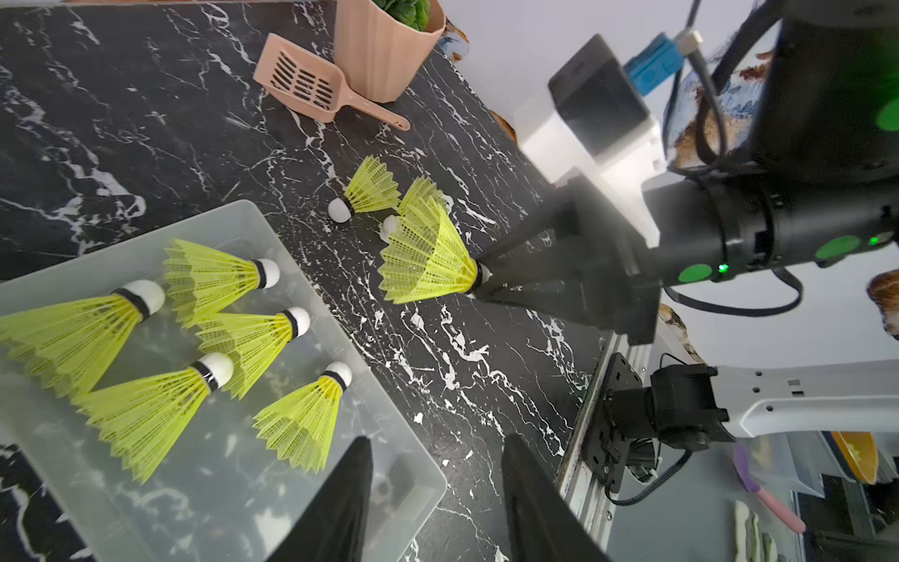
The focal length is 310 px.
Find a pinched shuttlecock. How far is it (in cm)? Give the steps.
Position in the image: (67, 340)
Endpoints: (77, 300), (98, 380)
Size in the image = sqrt((98 - 77)^2 + (380 - 300)^2) = 83 px
Actual size: about 5.0 cm
Distance = focal length * actual size / size in the image = 310 * 5.0 / 83 = 18.7 cm
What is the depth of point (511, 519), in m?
0.086
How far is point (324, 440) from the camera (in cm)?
24.2
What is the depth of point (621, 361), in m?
0.529
